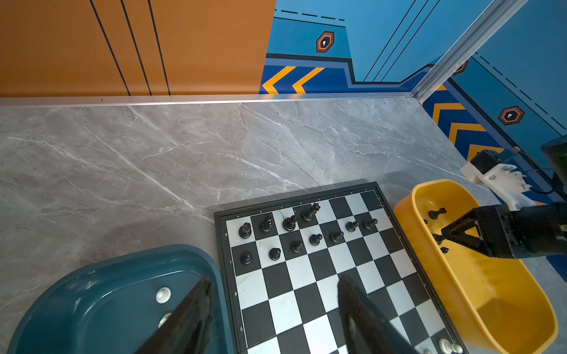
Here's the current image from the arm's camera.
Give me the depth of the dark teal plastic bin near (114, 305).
228mm
